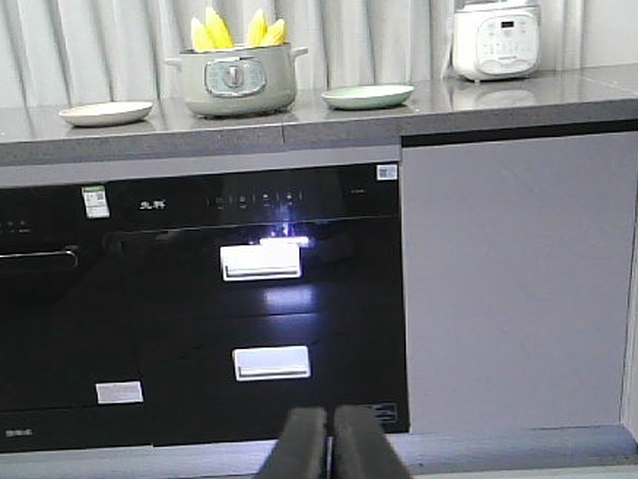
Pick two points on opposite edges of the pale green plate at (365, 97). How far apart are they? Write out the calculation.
Actual size ≈ 17.3 cm
Edge pixels: (323, 97), (408, 97)
Apparent size = 408 - 323 = 85 px
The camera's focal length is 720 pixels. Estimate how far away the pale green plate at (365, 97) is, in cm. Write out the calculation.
Depth = focal length · actual size / apparent size = 720 · 17.3 / 85 = 146.5 cm
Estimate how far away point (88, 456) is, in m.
1.723
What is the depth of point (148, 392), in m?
1.638
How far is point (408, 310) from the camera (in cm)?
152.9
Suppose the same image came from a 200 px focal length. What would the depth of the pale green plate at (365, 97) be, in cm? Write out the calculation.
Depth = focal length · actual size / apparent size = 200 · 17.3 / 85 = 40.7 cm
